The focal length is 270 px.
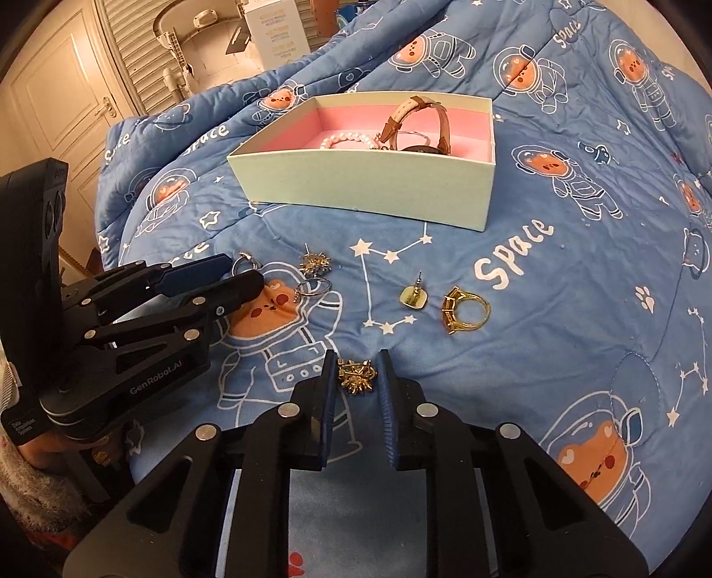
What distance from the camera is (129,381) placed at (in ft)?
0.223

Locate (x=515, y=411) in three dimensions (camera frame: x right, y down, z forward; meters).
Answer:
(0.069, 0.054, 0.095)

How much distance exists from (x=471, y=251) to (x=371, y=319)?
0.234 ft

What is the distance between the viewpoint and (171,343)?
90 mm

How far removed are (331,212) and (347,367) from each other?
11.4 cm

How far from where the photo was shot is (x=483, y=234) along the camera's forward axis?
0.154 metres

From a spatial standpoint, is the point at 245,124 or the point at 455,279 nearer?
the point at 455,279

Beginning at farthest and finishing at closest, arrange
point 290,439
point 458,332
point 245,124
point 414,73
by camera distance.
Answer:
point 245,124 → point 414,73 → point 458,332 → point 290,439

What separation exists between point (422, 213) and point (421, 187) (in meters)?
0.019

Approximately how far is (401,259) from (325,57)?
340 mm

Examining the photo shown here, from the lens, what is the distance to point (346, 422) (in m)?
0.104

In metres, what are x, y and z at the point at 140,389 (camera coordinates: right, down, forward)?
(-0.079, 0.038, 0.072)

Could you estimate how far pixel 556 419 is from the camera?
0.087m

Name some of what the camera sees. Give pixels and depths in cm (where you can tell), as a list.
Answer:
- gold spiky earring [356,377]: 11.6 cm
- door [58,98]
- gold stud earring [413,296]: 14.0 cm

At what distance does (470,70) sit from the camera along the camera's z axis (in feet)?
0.797

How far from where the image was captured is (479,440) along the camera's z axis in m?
0.064

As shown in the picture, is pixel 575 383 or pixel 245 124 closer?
pixel 575 383

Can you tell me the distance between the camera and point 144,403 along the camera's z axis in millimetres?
75
